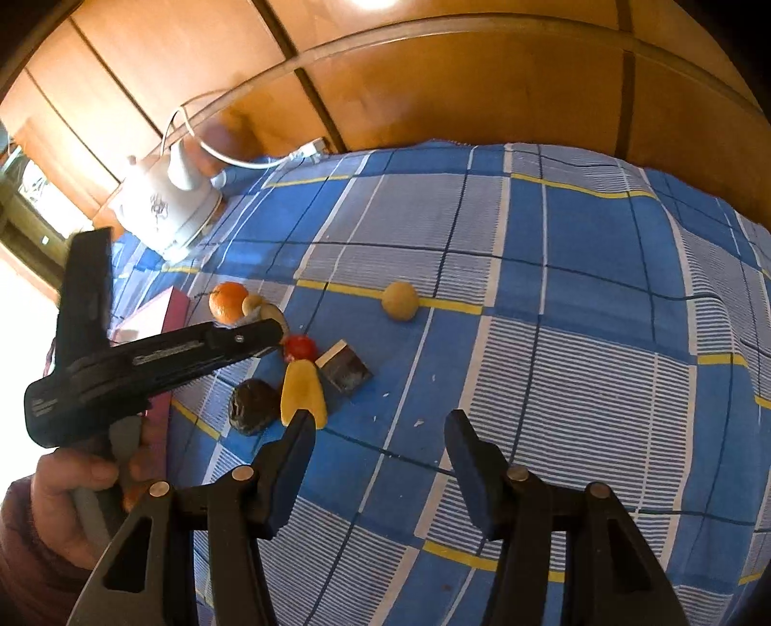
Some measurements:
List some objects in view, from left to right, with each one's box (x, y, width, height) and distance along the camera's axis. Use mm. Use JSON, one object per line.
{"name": "white teapot", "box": [112, 141, 110, 122], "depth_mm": 311}
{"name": "round tan ball", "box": [242, 293, 23, 23], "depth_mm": 248}
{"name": "yellow pear-shaped object", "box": [280, 359, 47, 71], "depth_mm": 184}
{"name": "red tomato", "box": [283, 335, 35, 28], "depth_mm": 211}
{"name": "round tan ball", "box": [381, 281, 38, 40], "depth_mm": 204}

